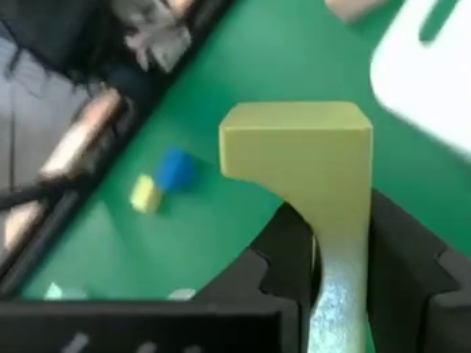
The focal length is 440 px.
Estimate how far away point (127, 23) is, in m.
0.501
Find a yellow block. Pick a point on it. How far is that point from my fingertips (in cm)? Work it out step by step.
Where the fingertips would meet: at (326, 209), depth ≈ 10.9 cm
Yellow block: at (148, 192), depth ≈ 40.9 cm
Ahead = object depth - fingertip depth = 40.9 - 10.9 = 30.0 cm
Right of the fingertips ≈ -13.7 cm
Down from the fingertips ≈ 3.5 cm
Straight-line distance = √(ahead² + right² + down²) = √(30.0² + (-13.7)² + 3.5²) = 33.2 cm
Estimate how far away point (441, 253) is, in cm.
7.1
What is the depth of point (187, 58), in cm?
48.4
